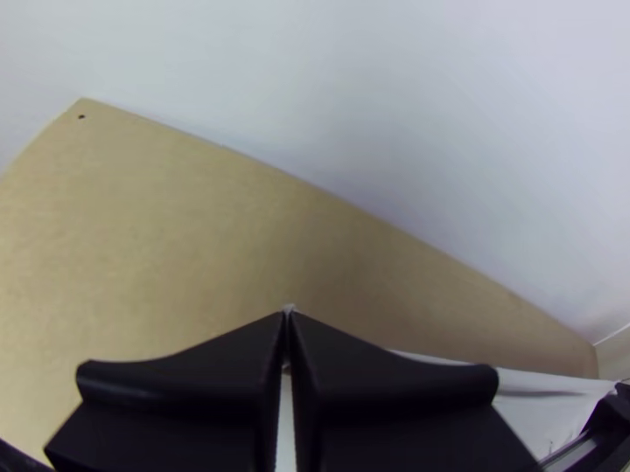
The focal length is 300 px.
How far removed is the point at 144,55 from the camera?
0.187 meters

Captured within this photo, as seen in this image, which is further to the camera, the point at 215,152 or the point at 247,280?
the point at 215,152

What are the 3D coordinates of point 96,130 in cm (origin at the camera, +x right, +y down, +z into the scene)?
(-18.4, -9.2, 19.8)

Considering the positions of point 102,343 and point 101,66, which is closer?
point 102,343

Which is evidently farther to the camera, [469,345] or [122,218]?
[469,345]

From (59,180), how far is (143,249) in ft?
0.308

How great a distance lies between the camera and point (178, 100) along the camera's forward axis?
22.4 centimetres

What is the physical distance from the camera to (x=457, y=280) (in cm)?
31.1

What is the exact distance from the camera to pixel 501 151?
0.764 ft

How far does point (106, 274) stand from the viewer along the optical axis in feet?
0.502

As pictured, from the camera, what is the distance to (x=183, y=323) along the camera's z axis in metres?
0.163

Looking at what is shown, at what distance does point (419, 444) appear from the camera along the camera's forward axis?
0.113ft

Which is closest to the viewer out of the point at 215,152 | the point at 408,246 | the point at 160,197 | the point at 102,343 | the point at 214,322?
the point at 102,343

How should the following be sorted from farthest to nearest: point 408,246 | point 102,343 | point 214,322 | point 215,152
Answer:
1. point 408,246
2. point 215,152
3. point 214,322
4. point 102,343

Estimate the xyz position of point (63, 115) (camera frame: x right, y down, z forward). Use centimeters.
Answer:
(-22.6, -11.3, 18.8)

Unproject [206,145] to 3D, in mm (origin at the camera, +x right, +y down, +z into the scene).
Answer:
(-93, -80, 244)

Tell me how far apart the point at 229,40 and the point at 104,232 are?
0.537 feet

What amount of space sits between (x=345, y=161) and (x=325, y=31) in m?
0.120

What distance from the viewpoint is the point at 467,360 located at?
0.258 metres

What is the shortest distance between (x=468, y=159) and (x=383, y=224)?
106mm

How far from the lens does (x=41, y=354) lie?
108mm

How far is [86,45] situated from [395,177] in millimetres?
318

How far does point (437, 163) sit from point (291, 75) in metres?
0.149
